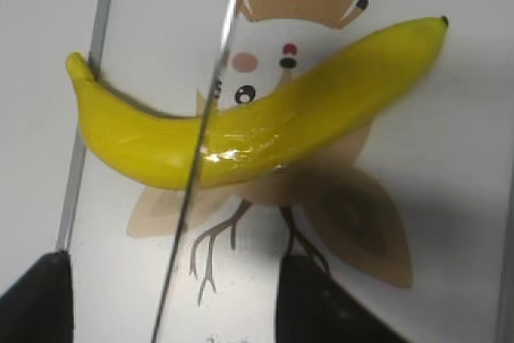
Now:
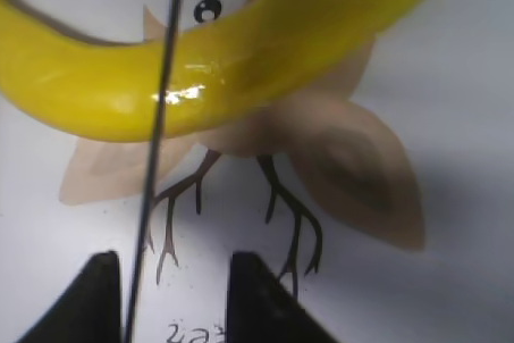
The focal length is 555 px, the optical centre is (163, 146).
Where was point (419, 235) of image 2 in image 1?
[408, 275]
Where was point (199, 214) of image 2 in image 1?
[233, 250]
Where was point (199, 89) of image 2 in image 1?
[234, 152]
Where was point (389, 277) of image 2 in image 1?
[384, 308]
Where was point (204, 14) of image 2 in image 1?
[242, 97]
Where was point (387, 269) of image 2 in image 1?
[382, 302]
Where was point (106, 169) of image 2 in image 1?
[163, 211]
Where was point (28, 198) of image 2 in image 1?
[103, 231]
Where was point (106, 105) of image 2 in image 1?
[166, 161]
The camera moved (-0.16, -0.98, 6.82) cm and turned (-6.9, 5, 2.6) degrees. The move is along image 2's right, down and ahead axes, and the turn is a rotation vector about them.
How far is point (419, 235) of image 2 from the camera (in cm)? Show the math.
Match in image 1: (408, 275)
Lens distortion: small
Corrected for the turn = (408, 275) rotated by (6.9, -5, -2.6) degrees = (352, 194)
Shift in x = 352 - 419 = -67 px
Pixels from centre = 352 - 163 = 189 px
Depth = (focal length * move right - pixels from centre * move ahead) / shift = (555 * (-0.16) - 189 * 6.82) / (-67) = (-88.8 - 1288.98) / (-67) = -1377.78 / (-67) = 20.6 cm
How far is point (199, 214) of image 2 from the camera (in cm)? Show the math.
Match in image 1: (233, 250)
Lens distortion: small
Corrected for the turn = (233, 250) rotated by (6.9, -5, -2.6) degrees = (187, 179)
Shift in y = 179 - 214 = -35 px
Pixels from centre = 179 - 146 = 33 px
Depth = (focal length * move down - pixels from centre * move ahead) / shift = (555 * (-0.98) - 33 * 6.82) / (-35) = (-543.9 - 225.06) / (-35) = -768.96 / (-35) = 22.0 cm
